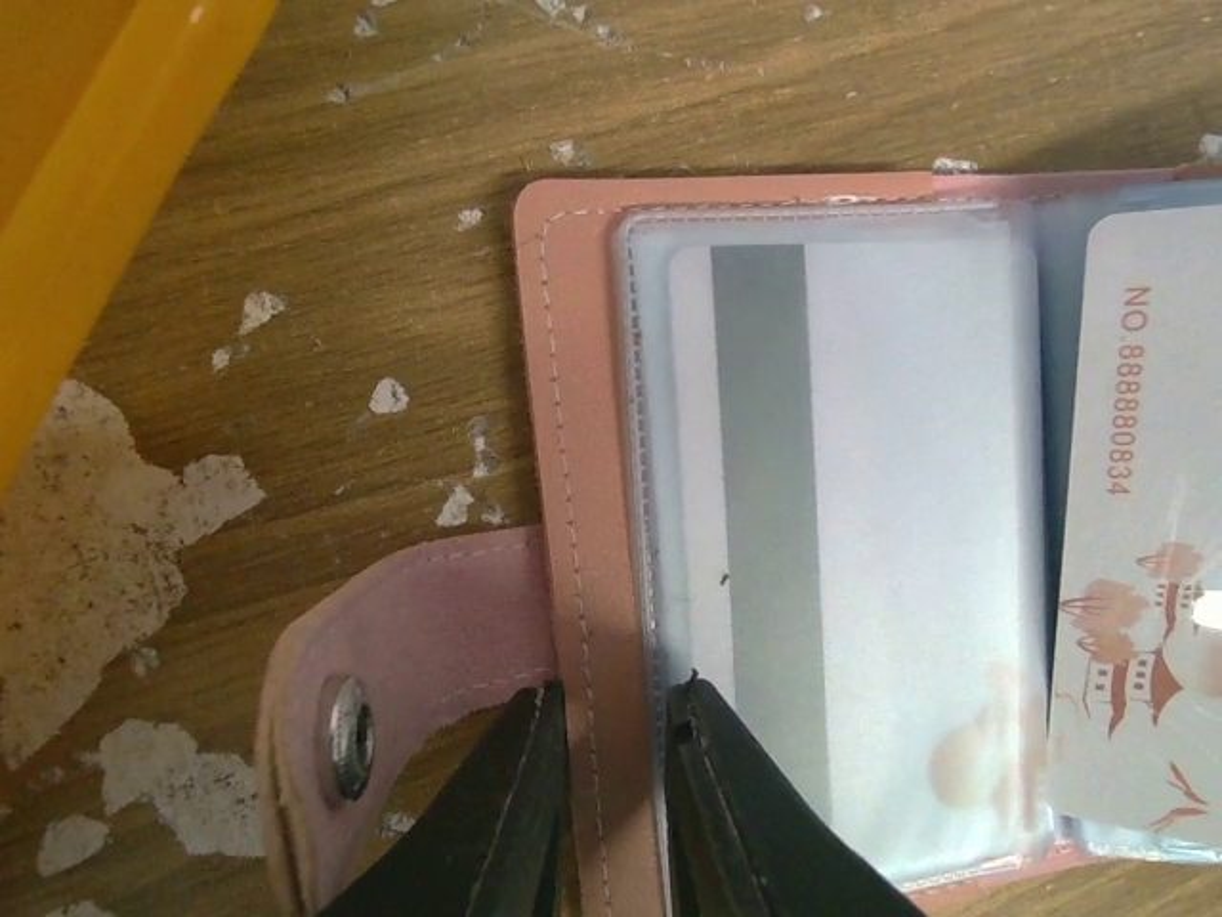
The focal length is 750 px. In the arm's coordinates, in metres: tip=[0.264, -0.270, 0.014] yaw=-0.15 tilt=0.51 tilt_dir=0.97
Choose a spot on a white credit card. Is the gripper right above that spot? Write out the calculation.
White credit card: at (1135, 763)
Where the gripper would land: (612, 732)
Offset right in the picture ≈ 0.069 m
Offset up in the picture ≈ -0.007 m
Picture right, in the arm's axes = (cos(yaw), sin(yaw)) = (cos(-0.15), sin(-0.15)) = (0.989, -0.149)
Picture up, in the arm's axes = (-sin(yaw), cos(yaw)) = (0.149, 0.989)
Move = offset right * picture right + offset up * picture up = 0.069 * (0.989, -0.149) + (-0.007) * (0.149, 0.989) = (0.067, -0.017) m
New position = tip + move = (0.264, -0.270) + (0.067, -0.017) = (0.331, -0.287) m
Distance to move = sqrt(0.067^2 + (-0.017)^2) = 0.069 m
Lined up (within 0.02 m)? 0.069 >= 0.02, so no
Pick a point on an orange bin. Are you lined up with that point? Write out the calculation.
Orange bin: at (117, 115)
Where the gripper would land: (612, 732)
Offset right in the picture ≈ -0.046 m
Offset up in the picture ≈ 0.062 m
Picture right, in the arm's axes = (cos(yaw), sin(yaw)) = (cos(-0.15), sin(-0.15)) = (0.989, -0.149)
Picture up, in the arm's axes = (-sin(yaw), cos(yaw)) = (0.149, 0.989)
Move = offset right * picture right + offset up * picture up = -0.046 * (0.989, -0.149) + 0.062 * (0.149, 0.989) = (-0.036, 0.068) m
New position = tip + move = (0.264, -0.270) + (-0.036, 0.068) = (0.228, -0.202) m
Distance to move = sqrt((-0.036)^2 + 0.068^2) = 0.077 m
Lined up (within 0.02 m)? 0.077 >= 0.02, so no
